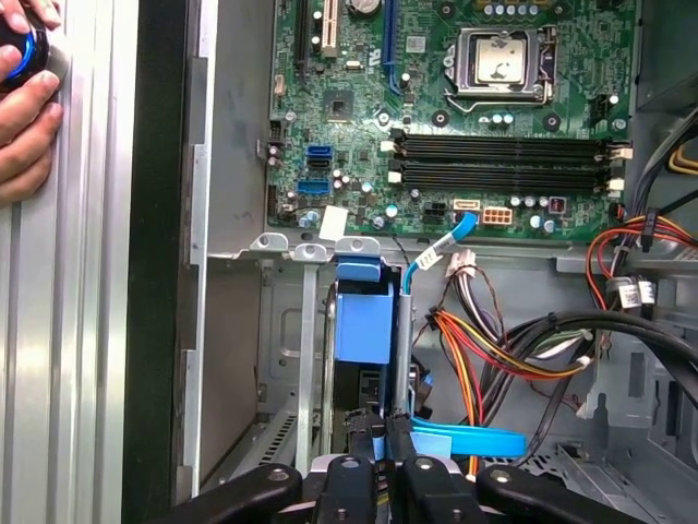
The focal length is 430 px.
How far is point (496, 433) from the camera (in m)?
0.173
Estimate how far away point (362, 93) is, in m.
0.307
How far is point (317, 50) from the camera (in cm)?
30.7
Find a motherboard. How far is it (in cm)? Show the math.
Pixel: (422, 111)
Edges: (270, 112), (628, 121)
Size in the image = √((628 - 270)² + (121 - 112)²) = 358 px
Actual size ≈ 24.8 cm
Distance = focal length · actual size / size in the image = 430 · 24.8 / 358 = 29.8 cm
